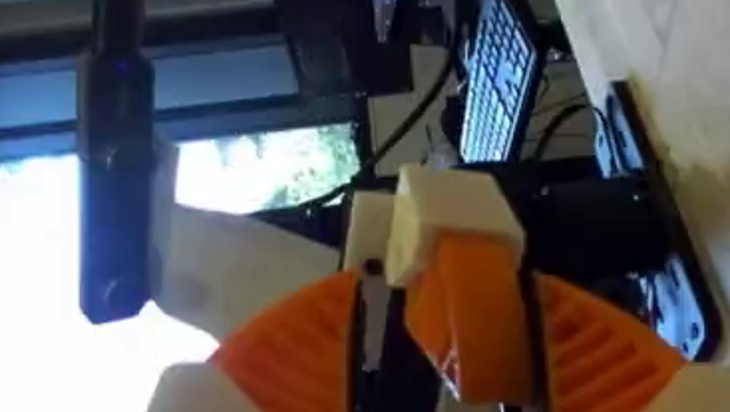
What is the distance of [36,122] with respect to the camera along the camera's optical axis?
11.595 feet

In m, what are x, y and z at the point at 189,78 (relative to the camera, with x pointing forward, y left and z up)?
(3.782, 0.862, 0.629)

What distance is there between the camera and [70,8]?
360.0cm

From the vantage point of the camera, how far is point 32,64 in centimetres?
364.4

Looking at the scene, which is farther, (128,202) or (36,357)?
(36,357)

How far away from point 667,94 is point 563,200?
0.085m

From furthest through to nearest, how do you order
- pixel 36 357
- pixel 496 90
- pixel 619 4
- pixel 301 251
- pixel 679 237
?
pixel 36 357, pixel 496 90, pixel 619 4, pixel 679 237, pixel 301 251

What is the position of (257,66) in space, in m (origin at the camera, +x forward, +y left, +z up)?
(3.774, 0.529, 0.693)

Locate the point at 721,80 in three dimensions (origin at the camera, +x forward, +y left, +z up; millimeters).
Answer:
(345, -174, 61)

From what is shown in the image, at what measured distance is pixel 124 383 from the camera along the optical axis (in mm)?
2982

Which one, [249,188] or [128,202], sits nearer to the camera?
[128,202]

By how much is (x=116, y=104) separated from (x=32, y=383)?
3018 mm

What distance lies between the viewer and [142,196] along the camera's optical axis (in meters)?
0.335

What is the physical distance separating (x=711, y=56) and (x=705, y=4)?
0.026 meters

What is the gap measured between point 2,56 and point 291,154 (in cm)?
141.9

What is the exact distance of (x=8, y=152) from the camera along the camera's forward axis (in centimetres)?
343.7

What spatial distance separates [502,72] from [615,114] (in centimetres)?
41.1

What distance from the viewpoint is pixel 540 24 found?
0.791 m

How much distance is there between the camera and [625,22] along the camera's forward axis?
1.562ft

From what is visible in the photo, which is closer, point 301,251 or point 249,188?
point 301,251

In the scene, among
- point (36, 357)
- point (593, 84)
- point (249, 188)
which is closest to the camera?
point (593, 84)

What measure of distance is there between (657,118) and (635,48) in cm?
5.5

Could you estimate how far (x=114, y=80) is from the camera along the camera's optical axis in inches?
13.01
